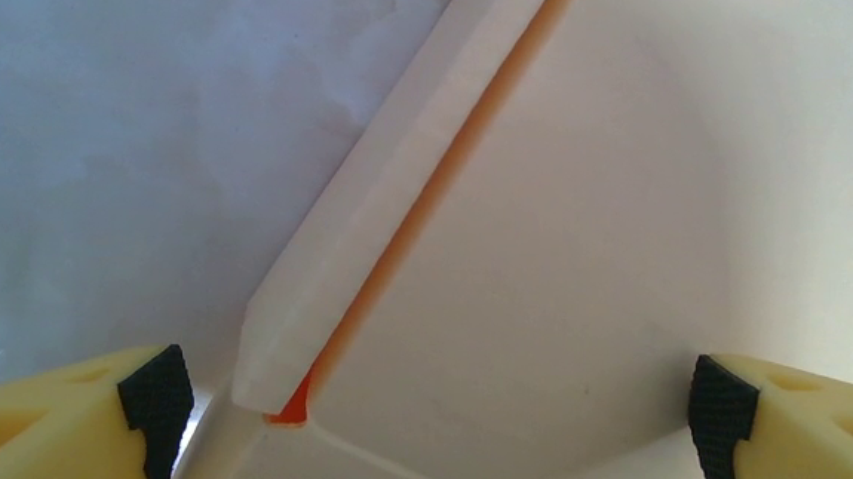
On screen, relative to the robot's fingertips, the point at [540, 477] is lower.
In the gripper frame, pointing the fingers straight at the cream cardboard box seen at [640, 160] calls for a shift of 0.030 m right and 0.035 m up.
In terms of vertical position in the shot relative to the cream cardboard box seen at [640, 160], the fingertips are further down.
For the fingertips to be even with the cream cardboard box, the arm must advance 0.009 m.
